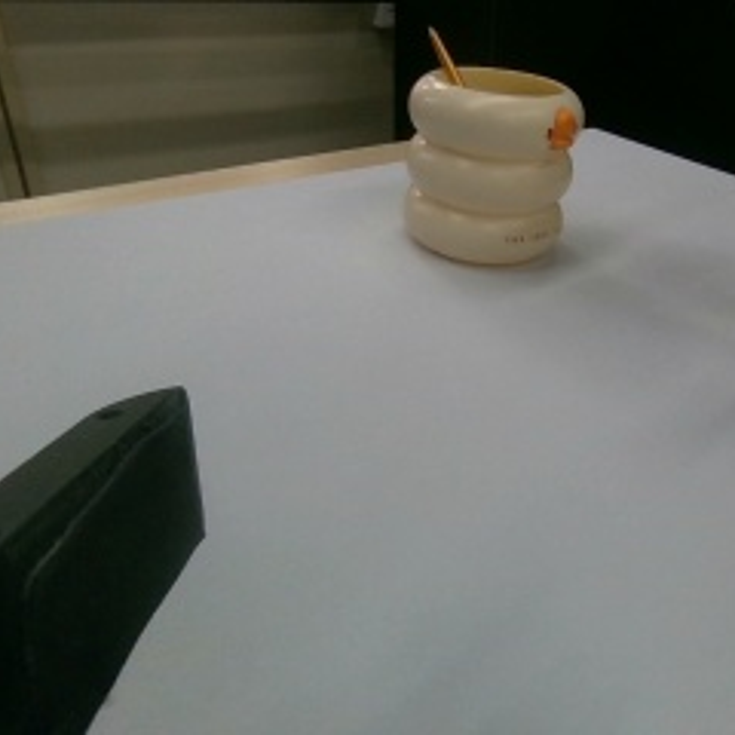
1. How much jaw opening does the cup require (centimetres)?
9.3 cm
